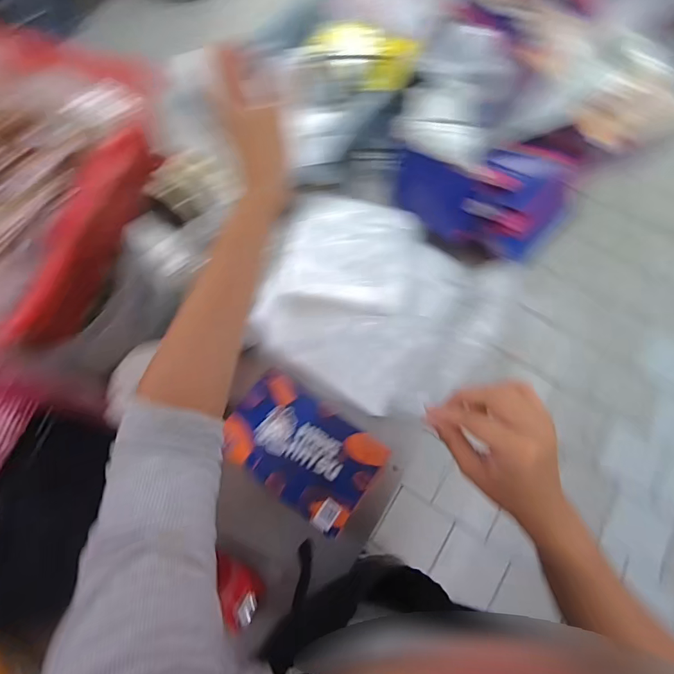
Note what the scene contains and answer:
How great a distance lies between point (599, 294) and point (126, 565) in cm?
175.8

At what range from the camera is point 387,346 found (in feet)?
2.06

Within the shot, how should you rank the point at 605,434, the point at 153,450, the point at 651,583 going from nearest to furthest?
the point at 153,450 < the point at 651,583 < the point at 605,434

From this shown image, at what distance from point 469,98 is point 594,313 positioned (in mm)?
1182

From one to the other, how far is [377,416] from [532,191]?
0.43 meters

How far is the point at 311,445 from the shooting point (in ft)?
1.54

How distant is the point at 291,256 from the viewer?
688 mm

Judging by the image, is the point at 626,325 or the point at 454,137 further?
the point at 626,325

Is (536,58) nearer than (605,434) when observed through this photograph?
Yes

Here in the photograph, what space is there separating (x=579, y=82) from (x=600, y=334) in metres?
1.15

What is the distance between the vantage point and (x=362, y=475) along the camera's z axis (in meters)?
0.46

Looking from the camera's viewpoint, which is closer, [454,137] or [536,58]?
[454,137]

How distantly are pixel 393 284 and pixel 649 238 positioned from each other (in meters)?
1.39

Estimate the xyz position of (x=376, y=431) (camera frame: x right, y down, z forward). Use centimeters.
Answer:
(6.0, 14.4, 62.7)

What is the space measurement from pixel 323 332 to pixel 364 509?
269mm

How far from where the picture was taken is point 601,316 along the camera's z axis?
155.7 cm

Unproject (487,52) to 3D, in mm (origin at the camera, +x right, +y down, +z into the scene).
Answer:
(247, -466, 677)

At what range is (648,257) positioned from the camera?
153.5 cm

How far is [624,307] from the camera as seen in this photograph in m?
1.56

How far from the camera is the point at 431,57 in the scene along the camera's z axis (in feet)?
2.22

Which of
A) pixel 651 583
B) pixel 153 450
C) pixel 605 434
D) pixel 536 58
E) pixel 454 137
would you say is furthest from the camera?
pixel 605 434

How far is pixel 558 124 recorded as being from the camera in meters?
0.71

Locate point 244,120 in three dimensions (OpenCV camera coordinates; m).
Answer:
(-0.076, -0.178, 0.339)
